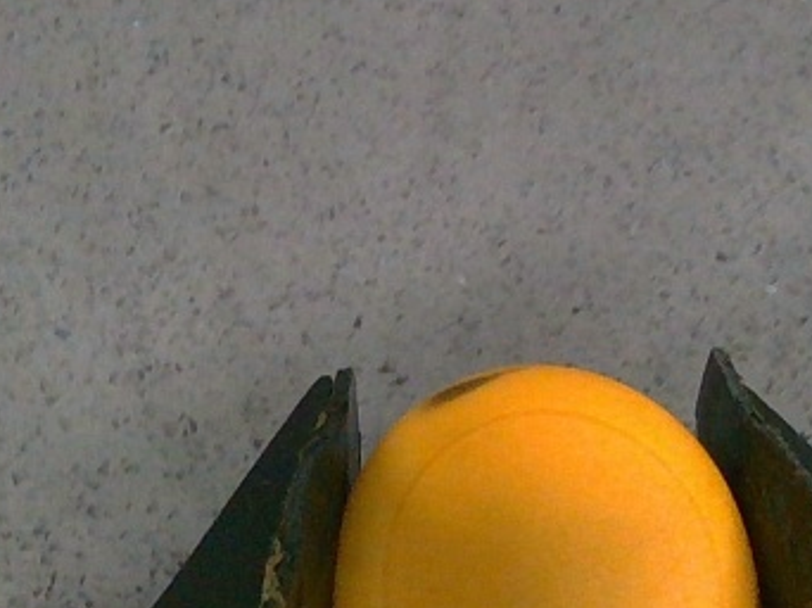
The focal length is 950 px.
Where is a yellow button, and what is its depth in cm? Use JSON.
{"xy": [549, 580], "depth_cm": 7.6}
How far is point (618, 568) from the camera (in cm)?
7.7
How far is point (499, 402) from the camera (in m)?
0.085
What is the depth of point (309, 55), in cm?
27.4
